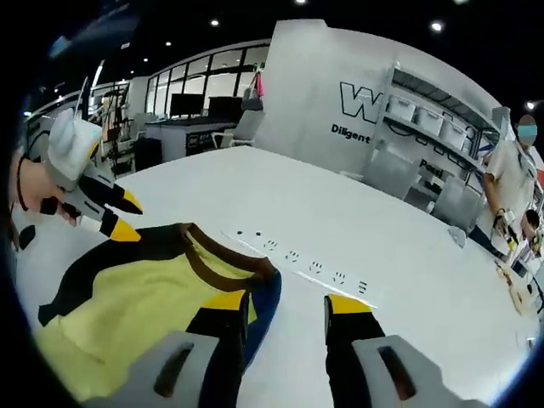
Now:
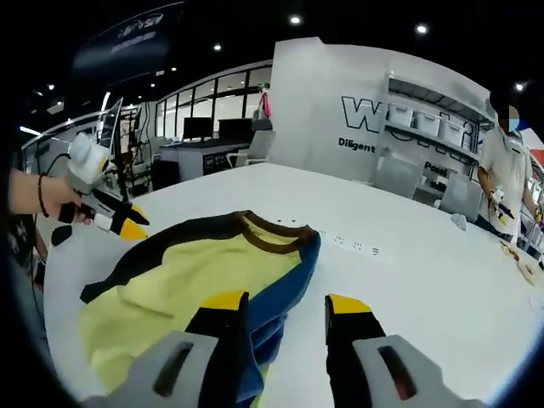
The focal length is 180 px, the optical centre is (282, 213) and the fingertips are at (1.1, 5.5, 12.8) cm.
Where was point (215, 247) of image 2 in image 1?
[151, 274]
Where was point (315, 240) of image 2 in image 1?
[274, 281]
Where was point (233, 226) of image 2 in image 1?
[174, 242]
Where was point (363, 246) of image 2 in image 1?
[347, 279]
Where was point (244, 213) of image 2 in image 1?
[187, 226]
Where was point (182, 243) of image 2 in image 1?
[115, 266]
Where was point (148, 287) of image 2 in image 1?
[77, 329]
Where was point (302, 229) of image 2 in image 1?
[258, 262]
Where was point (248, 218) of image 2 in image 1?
[192, 233]
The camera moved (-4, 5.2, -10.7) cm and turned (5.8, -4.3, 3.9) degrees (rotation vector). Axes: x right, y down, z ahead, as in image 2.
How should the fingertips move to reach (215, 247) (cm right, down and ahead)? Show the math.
Match in image 1: (151, 274)
Lens distortion: too large to triangulate
Depth ~ 29.6 cm
Right of the camera ~ -11.7 cm
Down from the camera ~ 6.1 cm
Offset = (right, down, depth) - fingertips = (-11.7, 6.1, 29.6) - (1.1, 5.5, 12.8) = (-12.8, 0.6, 16.8) cm
If I closed now, would that point be between the fingertips? no
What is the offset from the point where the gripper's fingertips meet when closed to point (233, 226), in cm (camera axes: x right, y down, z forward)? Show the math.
Match in image 1: (174, 242)
Lens distortion: too large to triangulate
Depth ~ 33.8 cm
Right of the camera ~ -9.5 cm
Down from the camera ~ 2.6 cm
Offset = (right, down, depth) - fingertips = (-9.5, 2.6, 33.8) - (1.1, 5.5, 12.8) = (-10.6, -2.9, 21.0) cm
If I closed now, would that point be between the fingertips? no
